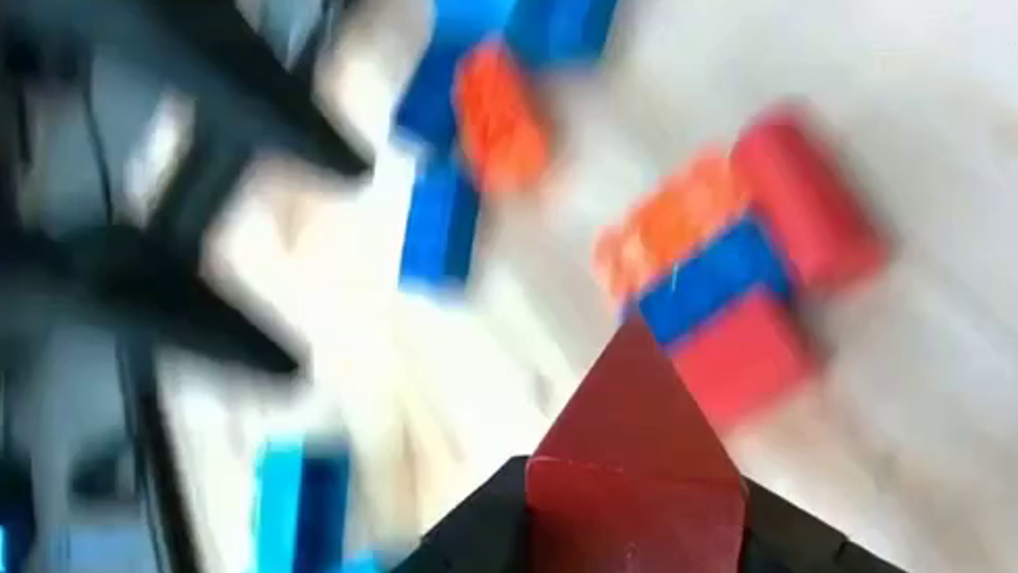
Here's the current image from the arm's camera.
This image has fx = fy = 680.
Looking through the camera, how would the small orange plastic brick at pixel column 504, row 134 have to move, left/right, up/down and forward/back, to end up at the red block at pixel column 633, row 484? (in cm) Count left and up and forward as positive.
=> [-3.0, -12.9, -24.8]
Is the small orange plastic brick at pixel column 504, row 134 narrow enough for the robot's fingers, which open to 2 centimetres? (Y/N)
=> N
